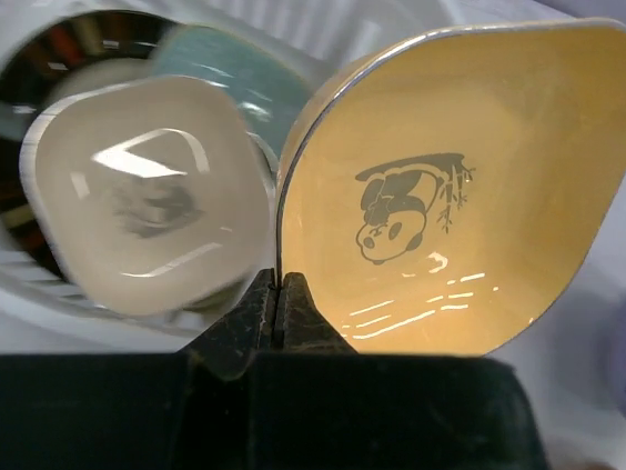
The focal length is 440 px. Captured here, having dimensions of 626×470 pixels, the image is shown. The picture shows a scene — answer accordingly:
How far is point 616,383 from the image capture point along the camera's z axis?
48.3cm

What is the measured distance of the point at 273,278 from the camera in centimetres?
13.3

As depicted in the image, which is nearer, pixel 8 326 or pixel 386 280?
pixel 386 280

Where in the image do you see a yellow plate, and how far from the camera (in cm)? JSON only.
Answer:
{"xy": [452, 196], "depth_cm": 18.7}

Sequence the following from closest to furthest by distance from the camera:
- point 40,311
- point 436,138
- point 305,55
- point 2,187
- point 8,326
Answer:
point 436,138 → point 40,311 → point 2,187 → point 8,326 → point 305,55

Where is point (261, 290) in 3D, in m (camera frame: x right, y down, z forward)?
(-0.014, 0.015, 0.121)

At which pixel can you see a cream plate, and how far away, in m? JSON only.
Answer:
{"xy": [148, 196], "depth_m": 0.307}

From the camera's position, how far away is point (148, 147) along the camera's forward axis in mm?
302

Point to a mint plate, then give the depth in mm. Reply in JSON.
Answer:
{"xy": [230, 69], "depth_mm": 351}

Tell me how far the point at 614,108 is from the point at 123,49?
1.049 ft

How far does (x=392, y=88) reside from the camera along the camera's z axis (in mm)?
145

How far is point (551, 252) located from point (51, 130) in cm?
27.6

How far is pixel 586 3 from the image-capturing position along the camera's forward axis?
1.825 feet

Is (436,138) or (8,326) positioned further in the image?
(8,326)

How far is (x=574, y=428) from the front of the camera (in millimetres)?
465

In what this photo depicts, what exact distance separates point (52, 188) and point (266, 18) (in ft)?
0.844

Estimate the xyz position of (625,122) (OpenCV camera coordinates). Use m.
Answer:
(0.113, -0.041, 0.160)

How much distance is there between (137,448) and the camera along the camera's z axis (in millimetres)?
32

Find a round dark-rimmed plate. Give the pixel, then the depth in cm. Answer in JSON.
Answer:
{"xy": [19, 107], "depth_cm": 29.5}

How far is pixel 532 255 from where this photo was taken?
19.8 cm

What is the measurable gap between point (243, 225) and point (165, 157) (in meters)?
0.074
